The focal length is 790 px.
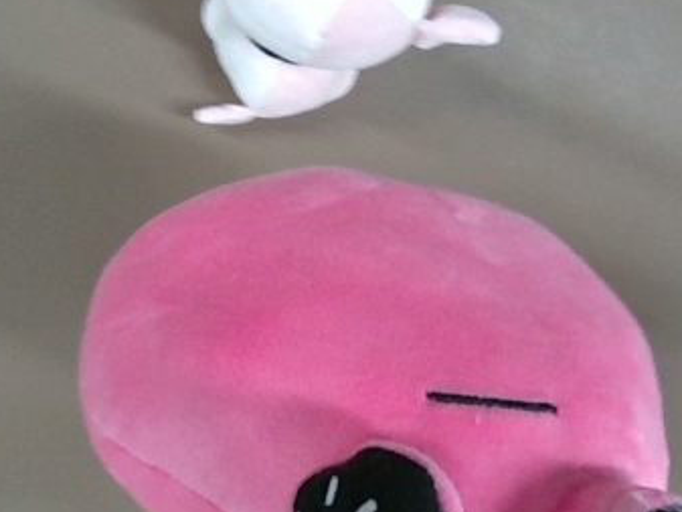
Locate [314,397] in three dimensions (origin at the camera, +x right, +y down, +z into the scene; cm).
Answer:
(-0.6, 3.3, 18.3)

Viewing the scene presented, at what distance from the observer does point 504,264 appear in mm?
211

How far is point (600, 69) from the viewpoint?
0.556 metres

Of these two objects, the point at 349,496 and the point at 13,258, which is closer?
the point at 349,496

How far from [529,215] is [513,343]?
0.406m

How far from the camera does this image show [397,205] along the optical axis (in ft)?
0.743

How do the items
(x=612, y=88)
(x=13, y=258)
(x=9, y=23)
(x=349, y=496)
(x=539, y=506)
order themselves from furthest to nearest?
(x=612, y=88) > (x=13, y=258) > (x=9, y=23) > (x=539, y=506) > (x=349, y=496)

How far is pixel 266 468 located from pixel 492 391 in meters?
0.056

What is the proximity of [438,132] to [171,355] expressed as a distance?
382 mm

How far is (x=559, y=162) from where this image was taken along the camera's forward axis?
57.1 cm

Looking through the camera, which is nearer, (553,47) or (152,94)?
(152,94)

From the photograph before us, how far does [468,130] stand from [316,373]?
395mm

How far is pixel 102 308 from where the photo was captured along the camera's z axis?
219 mm

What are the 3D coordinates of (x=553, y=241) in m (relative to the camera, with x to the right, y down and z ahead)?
(0.064, -0.004, 0.234)

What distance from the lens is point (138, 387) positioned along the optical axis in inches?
7.97

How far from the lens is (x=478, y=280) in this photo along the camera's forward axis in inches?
7.94

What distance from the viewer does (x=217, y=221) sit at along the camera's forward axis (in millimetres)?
221

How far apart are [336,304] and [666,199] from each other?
0.477 meters

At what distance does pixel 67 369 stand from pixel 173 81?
0.206 meters

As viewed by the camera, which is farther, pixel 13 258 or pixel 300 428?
pixel 13 258

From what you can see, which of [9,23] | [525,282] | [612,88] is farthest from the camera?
[612,88]

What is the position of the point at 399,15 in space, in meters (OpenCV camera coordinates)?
(0.028, -0.111, 0.375)

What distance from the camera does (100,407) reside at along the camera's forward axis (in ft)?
0.691
